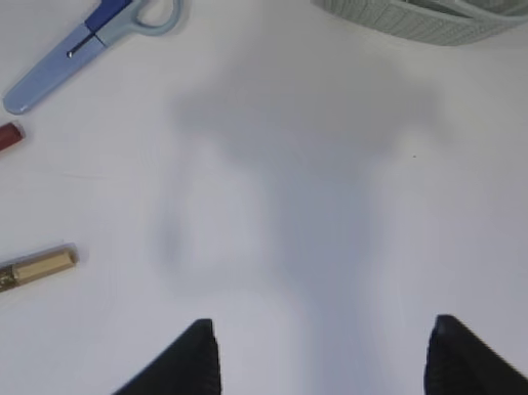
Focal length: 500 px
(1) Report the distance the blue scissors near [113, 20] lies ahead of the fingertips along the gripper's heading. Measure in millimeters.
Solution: around 233 mm
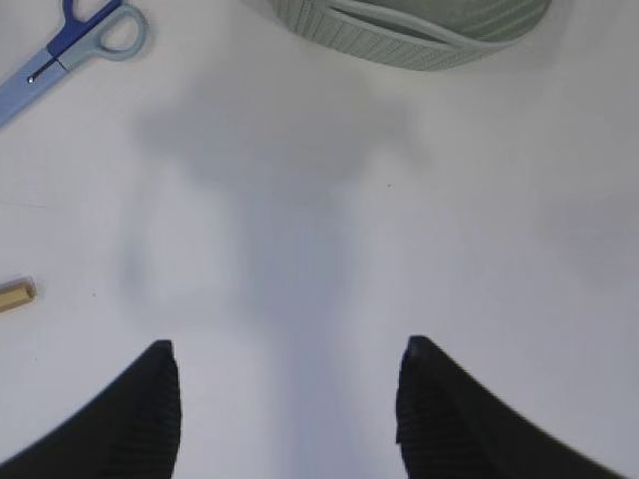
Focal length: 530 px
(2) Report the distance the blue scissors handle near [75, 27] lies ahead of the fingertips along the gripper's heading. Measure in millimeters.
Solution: around 240 mm
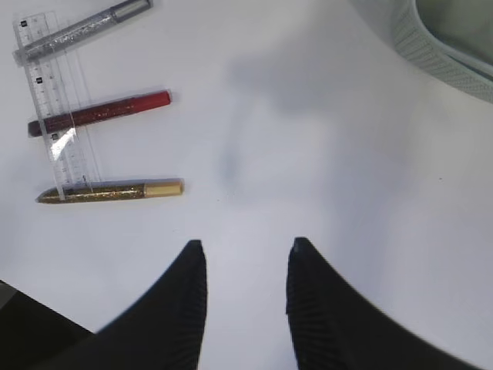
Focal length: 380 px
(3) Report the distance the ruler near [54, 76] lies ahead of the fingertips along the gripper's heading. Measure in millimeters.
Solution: around 249 mm
